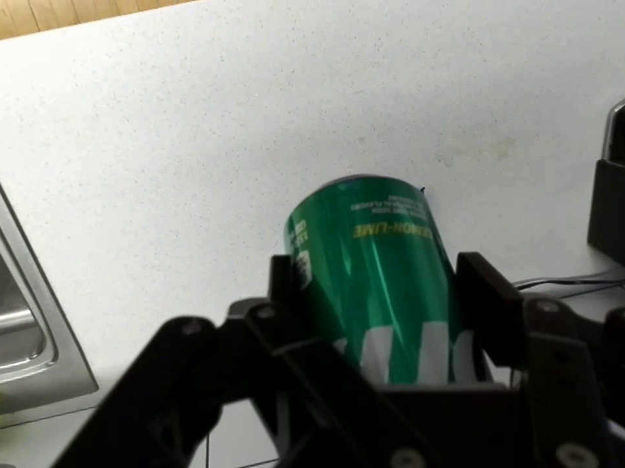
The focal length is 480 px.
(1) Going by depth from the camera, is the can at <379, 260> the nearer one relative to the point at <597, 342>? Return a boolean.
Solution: false
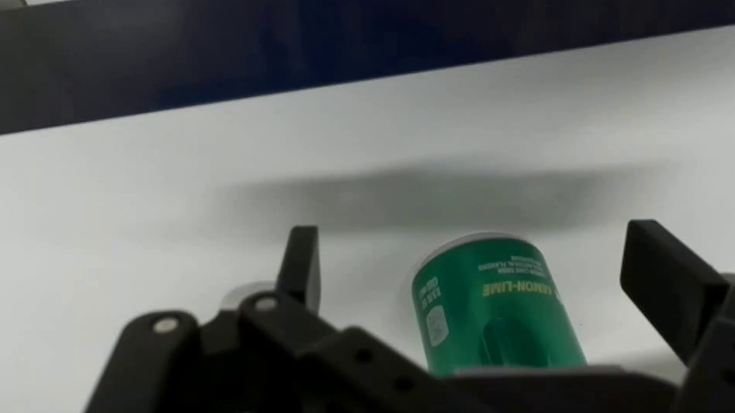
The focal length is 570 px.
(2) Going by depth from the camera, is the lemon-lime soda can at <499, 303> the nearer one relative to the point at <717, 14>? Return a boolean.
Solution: false
